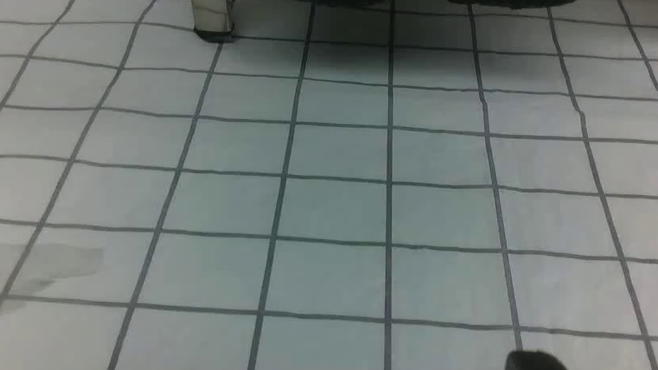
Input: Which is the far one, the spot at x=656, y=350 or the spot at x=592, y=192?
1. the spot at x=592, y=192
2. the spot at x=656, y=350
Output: 1. the spot at x=592, y=192
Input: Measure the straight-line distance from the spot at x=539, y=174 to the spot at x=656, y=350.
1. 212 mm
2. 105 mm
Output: 2. 105 mm
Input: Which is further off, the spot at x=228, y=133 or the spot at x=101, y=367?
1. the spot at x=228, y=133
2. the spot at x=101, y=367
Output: 1. the spot at x=228, y=133
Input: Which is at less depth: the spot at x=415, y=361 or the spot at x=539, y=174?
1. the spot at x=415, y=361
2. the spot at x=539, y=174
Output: 1. the spot at x=415, y=361
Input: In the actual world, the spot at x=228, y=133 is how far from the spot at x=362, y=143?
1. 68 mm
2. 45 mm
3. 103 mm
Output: 1. 68 mm
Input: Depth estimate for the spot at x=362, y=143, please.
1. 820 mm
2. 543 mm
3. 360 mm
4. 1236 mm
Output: 3. 360 mm
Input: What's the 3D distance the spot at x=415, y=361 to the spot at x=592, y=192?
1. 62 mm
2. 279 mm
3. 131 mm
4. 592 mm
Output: 3. 131 mm
